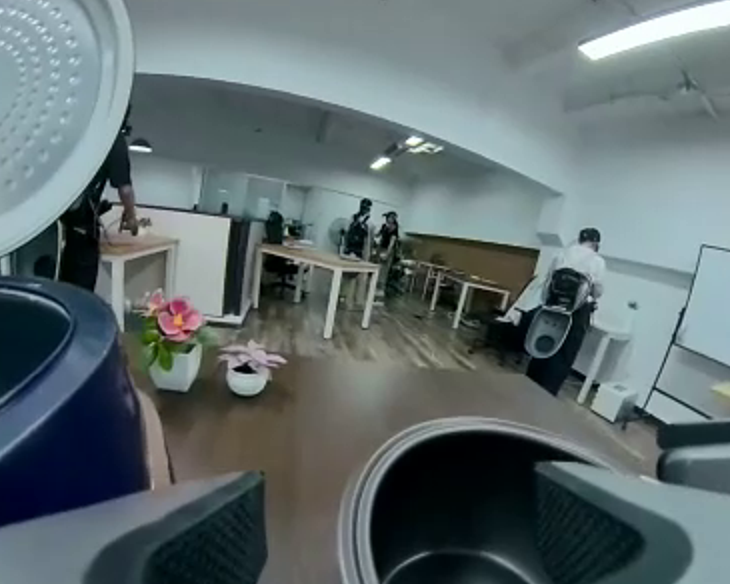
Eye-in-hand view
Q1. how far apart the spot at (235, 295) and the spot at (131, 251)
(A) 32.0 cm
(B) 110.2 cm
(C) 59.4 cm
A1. B

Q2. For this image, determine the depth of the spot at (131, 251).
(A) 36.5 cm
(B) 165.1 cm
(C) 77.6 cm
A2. B

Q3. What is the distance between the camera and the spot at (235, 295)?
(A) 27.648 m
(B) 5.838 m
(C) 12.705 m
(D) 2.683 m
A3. D

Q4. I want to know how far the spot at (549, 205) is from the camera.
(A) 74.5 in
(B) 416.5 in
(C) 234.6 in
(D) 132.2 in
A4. D

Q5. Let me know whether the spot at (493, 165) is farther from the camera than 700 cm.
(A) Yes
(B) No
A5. B

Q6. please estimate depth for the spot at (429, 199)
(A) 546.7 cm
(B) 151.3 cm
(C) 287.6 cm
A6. A

